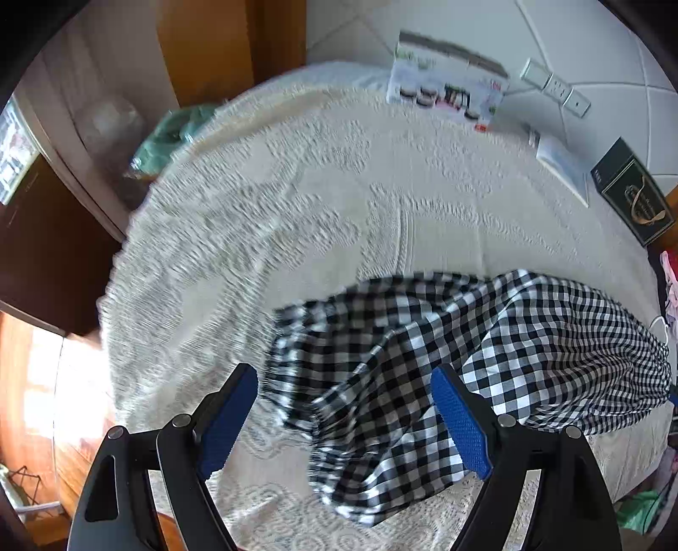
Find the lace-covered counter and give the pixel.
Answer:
(297, 212)

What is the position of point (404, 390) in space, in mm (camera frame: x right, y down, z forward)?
(65, 102, 235)

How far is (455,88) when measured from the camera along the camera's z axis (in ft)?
1.080

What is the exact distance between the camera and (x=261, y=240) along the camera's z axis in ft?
0.975

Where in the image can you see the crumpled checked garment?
(445, 360)

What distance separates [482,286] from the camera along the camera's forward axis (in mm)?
273

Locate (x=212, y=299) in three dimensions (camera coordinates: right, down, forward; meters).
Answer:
(-0.141, 0.015, 0.268)

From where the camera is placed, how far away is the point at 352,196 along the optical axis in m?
0.328

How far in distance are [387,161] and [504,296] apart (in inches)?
9.96

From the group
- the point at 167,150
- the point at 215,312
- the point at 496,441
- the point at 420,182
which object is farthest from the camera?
the point at 167,150

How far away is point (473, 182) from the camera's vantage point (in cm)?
36.2

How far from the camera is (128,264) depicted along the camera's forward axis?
0.276 meters

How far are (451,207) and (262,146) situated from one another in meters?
0.301

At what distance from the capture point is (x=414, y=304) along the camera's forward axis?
271 millimetres

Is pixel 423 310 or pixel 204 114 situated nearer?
pixel 423 310

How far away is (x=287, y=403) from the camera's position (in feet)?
0.756

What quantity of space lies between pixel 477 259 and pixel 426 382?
177 mm

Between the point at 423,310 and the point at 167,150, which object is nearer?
the point at 423,310

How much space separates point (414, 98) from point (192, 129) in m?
0.542
